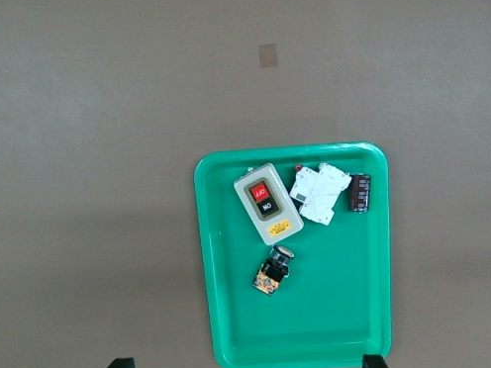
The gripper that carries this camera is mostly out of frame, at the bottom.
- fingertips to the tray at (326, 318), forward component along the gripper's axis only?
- Roughly 41.7 centimetres ahead of the tips.
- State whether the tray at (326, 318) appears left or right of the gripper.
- Hmm, right.
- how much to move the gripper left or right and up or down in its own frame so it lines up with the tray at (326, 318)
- Move the gripper 8.8 centimetres right and 12.8 centimetres down.
